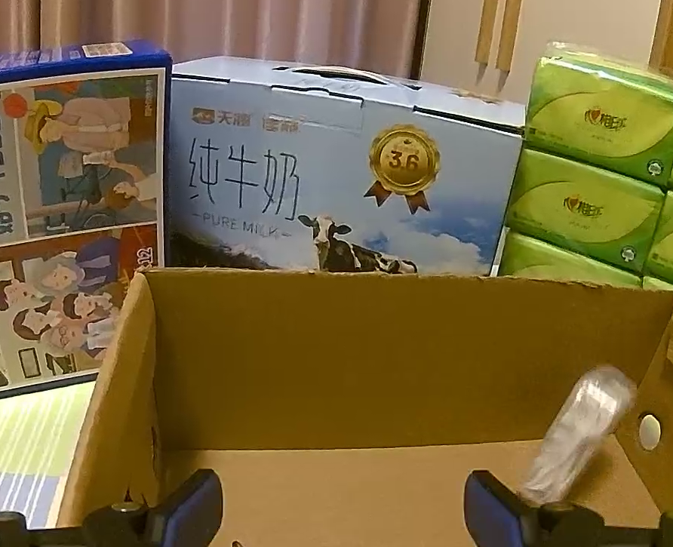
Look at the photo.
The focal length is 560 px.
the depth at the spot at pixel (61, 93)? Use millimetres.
About 278 millimetres.

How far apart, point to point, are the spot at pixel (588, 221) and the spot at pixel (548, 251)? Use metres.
About 0.047 metres.

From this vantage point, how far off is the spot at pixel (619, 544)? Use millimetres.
About 81 millimetres.

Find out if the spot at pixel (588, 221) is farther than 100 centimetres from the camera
No.

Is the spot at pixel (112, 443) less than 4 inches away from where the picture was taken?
No.

